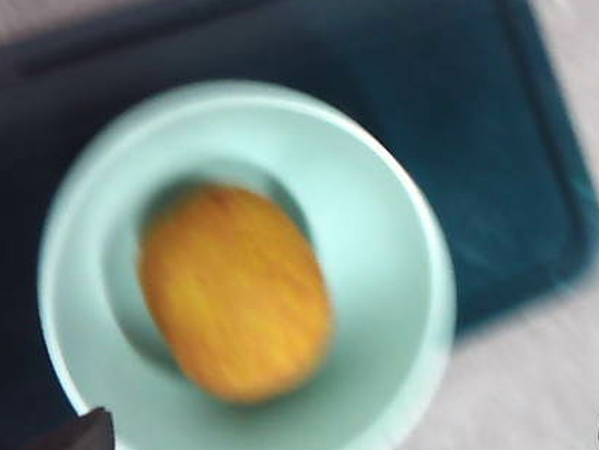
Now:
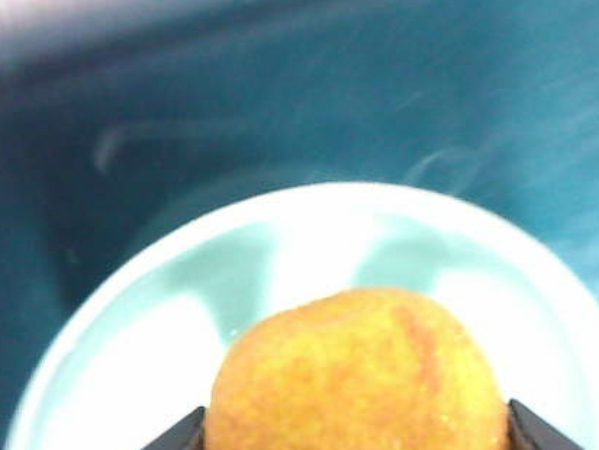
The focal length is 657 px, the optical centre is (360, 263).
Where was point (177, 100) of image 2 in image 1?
[169, 75]
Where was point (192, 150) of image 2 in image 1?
hidden
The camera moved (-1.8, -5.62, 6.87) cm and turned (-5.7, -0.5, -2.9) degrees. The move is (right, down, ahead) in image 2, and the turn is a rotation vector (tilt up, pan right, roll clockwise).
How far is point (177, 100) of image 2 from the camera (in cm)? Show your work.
Same point in image 1: (169, 75)
Lens distortion: small
Without the rotation = (169, 75) rotated by (5.7, 0.5, 2.9) degrees = (180, -7)
Shift in y = -7 − 100 = -107 px
Pixels from centre = -7 − 263 = -270 px
Depth = (focal length × move down − pixels from centre × move ahead) / shift = (657 × (-5.62) − (-270) × 6.87) / (-107) = (-3692.34 − (-1854.9)) / (-107) = -1837.44 / (-107) = 17.2 cm
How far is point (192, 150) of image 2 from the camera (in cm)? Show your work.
Same point in image 1: hidden, so can't triangulate
Depth ≈ 17.4 cm
